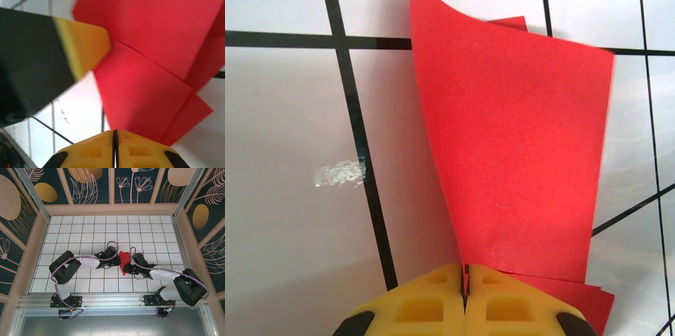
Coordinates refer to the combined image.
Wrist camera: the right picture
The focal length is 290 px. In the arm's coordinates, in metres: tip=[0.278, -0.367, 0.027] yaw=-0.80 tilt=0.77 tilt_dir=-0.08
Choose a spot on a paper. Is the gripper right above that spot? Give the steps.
Paper: at (522, 141)
Going straight down, the gripper lands at: (437, 265)
Offset right in the image ~ 0.040 m
Offset up in the image ~ 0.048 m
Image right, in the arm's axes = (cos(yaw), sin(yaw)) = (cos(-0.80), sin(-0.80)) = (0.697, -0.717)
Image up, in the arm's axes = (-sin(yaw), cos(yaw)) = (0.717, 0.697)
Move = offset right * image right + offset up * image up = 0.040 * (0.697, -0.717) + 0.048 * (0.717, 0.697) = (0.062, 0.005) m
Target = tip + move = (0.278, -0.367) + (0.062, 0.005) = (0.340, -0.362) m
Length of the move = sqrt(0.062**2 + 0.005**2) = 0.062 m
Lined up (within 0.02 m)? 0.062 >= 0.02, so no
